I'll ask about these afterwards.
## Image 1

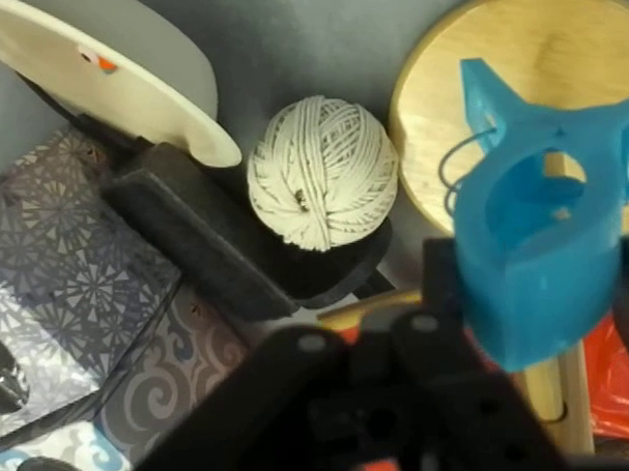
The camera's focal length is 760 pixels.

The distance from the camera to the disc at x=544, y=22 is 14 inches.
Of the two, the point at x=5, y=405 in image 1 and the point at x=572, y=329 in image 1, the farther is the point at x=5, y=405 in image 1.
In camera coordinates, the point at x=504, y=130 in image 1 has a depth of 7 inches.
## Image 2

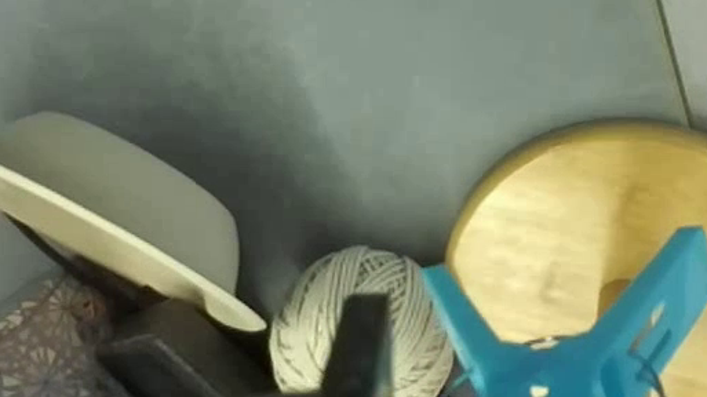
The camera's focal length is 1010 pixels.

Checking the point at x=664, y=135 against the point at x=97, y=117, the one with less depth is the point at x=664, y=135.
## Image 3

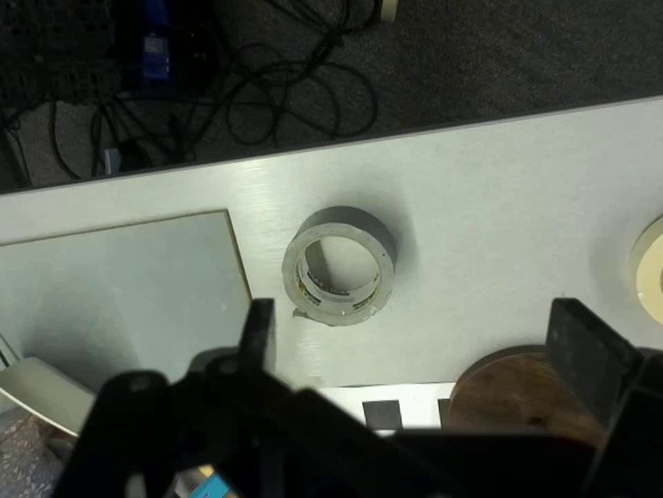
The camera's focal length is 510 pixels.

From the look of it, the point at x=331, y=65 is 45 inches from the camera.
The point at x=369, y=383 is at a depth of 22 inches.
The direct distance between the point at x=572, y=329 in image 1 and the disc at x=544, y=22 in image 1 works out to 10 inches.
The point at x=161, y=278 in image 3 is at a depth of 21 inches.
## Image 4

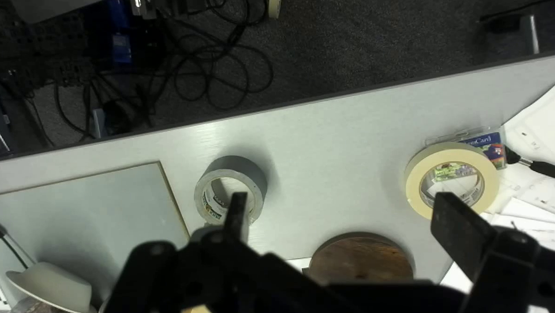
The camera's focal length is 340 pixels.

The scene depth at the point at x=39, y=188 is 22 inches.
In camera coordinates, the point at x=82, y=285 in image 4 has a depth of 23 inches.
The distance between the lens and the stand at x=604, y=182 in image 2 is 16 inches.
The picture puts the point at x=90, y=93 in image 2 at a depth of 19 inches.
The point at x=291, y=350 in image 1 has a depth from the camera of 5 inches.
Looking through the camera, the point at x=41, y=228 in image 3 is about 21 inches away.
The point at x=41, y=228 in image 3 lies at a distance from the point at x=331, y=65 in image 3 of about 31 inches.
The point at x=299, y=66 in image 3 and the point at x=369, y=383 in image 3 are 33 inches apart.
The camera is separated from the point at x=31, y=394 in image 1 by 16 inches.
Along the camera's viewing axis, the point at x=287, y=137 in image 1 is 15 inches out.
